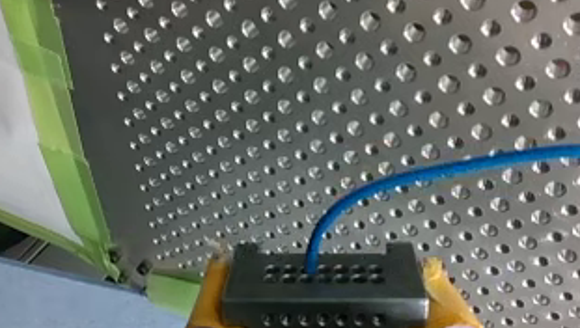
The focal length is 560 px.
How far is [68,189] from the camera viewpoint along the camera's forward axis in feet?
1.495

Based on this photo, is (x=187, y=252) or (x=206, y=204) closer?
(x=206, y=204)

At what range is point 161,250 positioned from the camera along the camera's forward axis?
1.497 feet

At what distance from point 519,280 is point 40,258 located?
0.987 metres

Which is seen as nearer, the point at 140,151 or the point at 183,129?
the point at 183,129

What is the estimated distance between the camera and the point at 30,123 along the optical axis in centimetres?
42.0

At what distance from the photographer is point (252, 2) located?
272 mm

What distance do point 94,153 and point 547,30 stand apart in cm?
30.9

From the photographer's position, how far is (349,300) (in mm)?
108

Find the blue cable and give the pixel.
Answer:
(439, 170)

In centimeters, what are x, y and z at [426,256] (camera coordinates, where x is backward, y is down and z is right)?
(-32.8, 5.5, 8.1)

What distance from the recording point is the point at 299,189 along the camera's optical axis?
33.9 cm

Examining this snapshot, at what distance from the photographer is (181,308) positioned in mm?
480

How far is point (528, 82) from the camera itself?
239 millimetres

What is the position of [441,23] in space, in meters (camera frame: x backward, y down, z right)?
(-0.238, -0.059, 0.063)

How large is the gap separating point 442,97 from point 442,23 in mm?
35

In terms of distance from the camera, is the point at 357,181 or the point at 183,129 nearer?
the point at 357,181

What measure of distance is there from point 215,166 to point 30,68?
13.7cm
